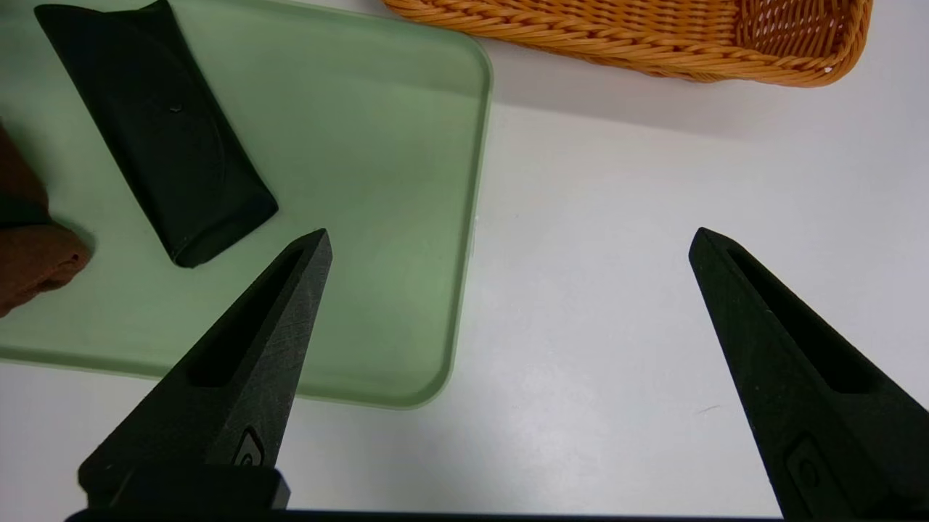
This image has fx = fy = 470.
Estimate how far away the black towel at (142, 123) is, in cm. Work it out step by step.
Actual size ≈ 7.2 cm
Opposite edges: (106, 143), (208, 87)
Size in the image = √((208 − 106)² + (143 − 87)²) = 116 px
Distance = focal length × actual size ÷ size in the image = 470 × 7.2 ÷ 116 = 29.2 cm
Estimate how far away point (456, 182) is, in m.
0.34
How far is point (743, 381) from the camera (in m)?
0.09
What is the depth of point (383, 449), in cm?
33.7
